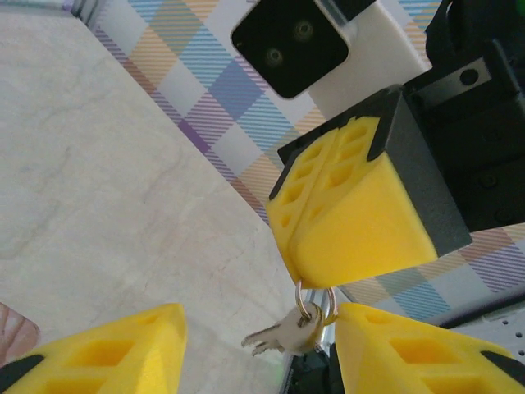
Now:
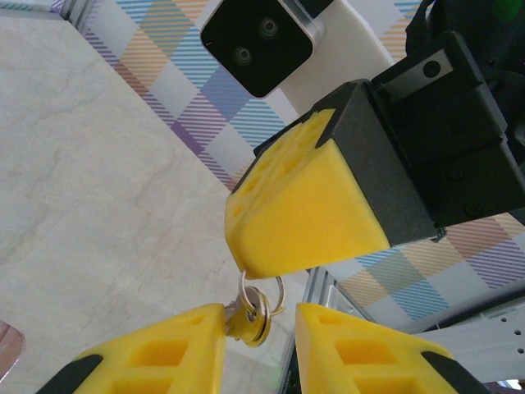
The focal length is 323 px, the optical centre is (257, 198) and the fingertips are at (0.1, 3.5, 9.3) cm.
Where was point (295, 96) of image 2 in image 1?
[322, 99]
